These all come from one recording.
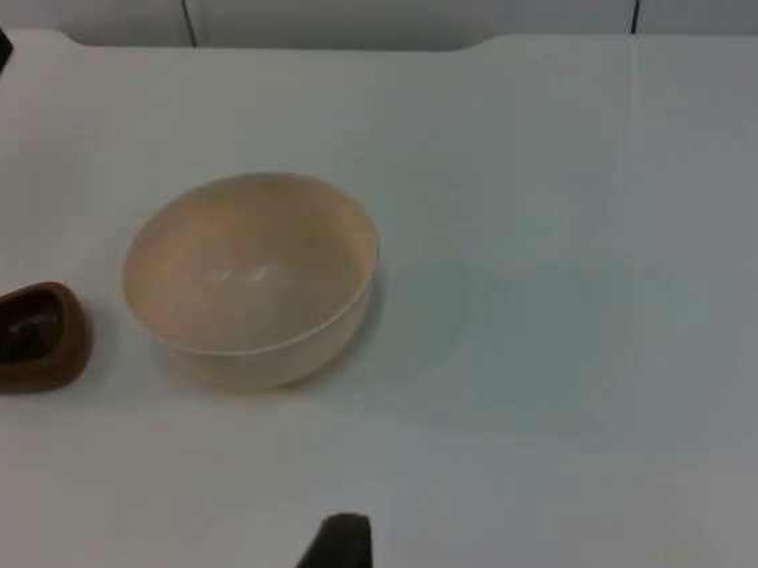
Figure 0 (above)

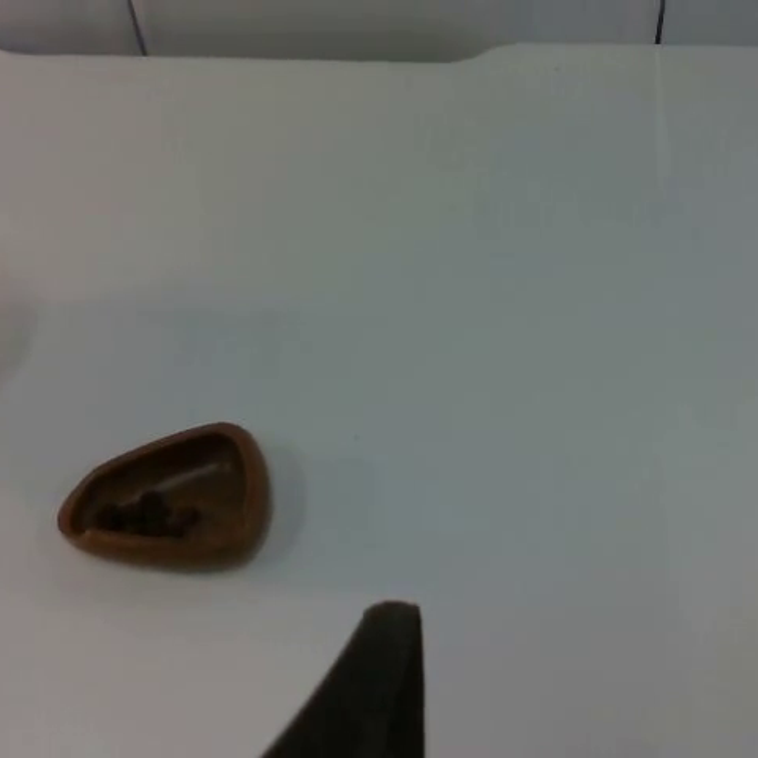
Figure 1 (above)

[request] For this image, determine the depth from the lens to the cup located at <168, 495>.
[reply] approx. 18.1 inches
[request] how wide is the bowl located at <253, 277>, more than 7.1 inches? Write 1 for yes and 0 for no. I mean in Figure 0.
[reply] 0
